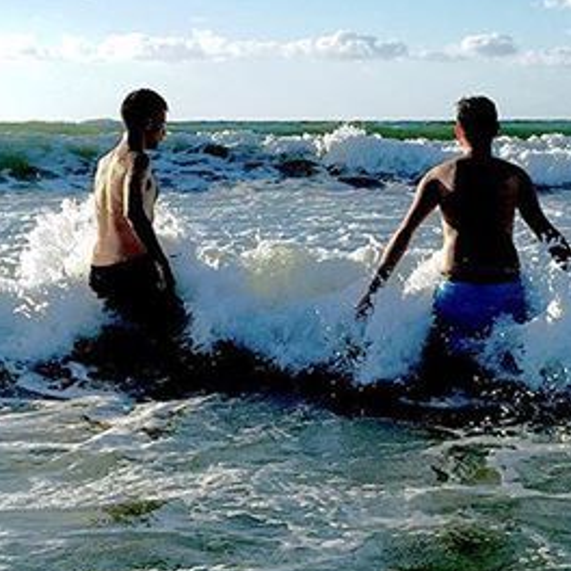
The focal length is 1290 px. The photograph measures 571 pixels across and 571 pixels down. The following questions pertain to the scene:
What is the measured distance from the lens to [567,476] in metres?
6.13

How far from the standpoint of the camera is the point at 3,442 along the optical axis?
7030 millimetres

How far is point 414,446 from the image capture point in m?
6.85

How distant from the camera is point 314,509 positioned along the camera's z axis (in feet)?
18.5

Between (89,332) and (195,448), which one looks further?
(89,332)

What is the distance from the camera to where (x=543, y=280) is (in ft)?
28.5

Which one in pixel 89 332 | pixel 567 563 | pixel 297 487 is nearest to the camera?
pixel 567 563

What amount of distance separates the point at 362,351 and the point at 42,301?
257cm

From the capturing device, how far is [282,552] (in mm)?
4972

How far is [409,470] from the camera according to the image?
633cm

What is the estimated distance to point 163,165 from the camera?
23305 millimetres

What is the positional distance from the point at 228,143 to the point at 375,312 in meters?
17.0

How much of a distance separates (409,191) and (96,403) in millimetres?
12977

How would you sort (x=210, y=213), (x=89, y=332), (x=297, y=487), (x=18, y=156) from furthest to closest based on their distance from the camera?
(x=18, y=156) → (x=210, y=213) → (x=89, y=332) → (x=297, y=487)

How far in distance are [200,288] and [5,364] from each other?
154 centimetres

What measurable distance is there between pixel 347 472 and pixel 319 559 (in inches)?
57.3

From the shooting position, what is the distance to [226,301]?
370 inches

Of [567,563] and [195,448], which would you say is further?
[195,448]

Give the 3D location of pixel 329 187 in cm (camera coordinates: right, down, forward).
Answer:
(73, -162, 2137)

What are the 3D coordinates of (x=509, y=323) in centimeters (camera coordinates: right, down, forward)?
(135, 23, 780)

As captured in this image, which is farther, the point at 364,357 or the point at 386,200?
the point at 386,200

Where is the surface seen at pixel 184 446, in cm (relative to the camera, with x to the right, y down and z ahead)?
(-53, 85, 686)

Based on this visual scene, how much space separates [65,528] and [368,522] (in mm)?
1249
